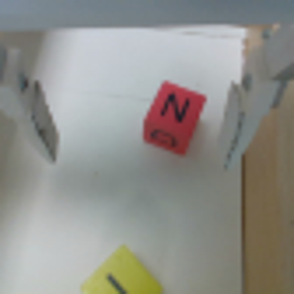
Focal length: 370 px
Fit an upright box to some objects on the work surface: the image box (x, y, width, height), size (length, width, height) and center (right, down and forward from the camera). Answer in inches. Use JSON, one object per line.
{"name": "red letter cube", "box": [144, 80, 62, 74], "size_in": [1.5, 1.3, 1.5], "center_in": [0.8, -0.7, 10.6]}

